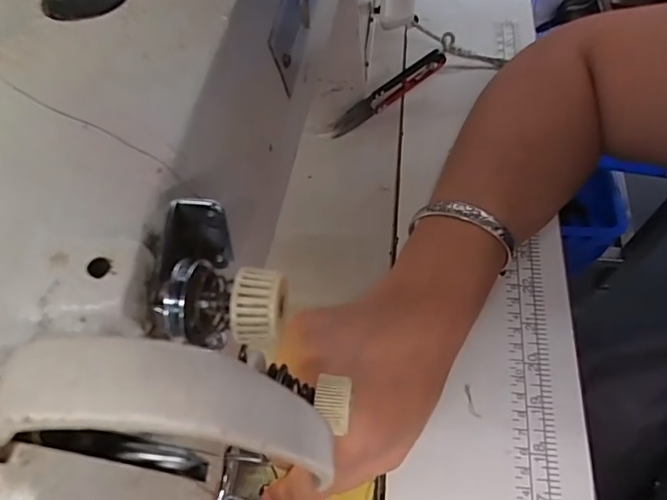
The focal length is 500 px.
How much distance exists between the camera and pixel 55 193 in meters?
0.101

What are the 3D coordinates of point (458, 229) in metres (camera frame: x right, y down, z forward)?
(0.070, -0.012, 0.280)

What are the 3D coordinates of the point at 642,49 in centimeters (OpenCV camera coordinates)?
(17.9, -11.6, 28.7)

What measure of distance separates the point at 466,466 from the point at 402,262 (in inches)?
4.62

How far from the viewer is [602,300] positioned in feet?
3.466

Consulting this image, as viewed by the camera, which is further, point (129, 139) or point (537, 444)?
point (537, 444)

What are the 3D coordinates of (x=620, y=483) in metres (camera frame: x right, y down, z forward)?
(0.220, 0.179, 0.381)

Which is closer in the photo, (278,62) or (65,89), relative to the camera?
(65,89)

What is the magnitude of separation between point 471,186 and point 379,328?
0.110 metres

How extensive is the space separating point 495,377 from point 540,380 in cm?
2.6

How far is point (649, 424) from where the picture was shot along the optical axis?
1.326ft

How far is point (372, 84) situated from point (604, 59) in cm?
17.0

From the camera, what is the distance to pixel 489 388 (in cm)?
29.5

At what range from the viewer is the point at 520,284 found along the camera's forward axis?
32.4cm

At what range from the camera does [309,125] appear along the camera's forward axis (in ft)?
1.250

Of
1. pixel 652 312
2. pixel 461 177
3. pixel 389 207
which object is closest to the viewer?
pixel 461 177

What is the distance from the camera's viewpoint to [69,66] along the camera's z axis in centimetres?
11.8

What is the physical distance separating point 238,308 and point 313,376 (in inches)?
5.43

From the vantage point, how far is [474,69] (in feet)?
1.371

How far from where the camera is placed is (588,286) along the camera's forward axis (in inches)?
41.19

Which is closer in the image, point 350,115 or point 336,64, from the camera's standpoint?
point 336,64

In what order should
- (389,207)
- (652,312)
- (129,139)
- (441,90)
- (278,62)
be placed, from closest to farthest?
(129,139), (278,62), (389,207), (441,90), (652,312)

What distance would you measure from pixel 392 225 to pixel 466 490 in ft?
0.559
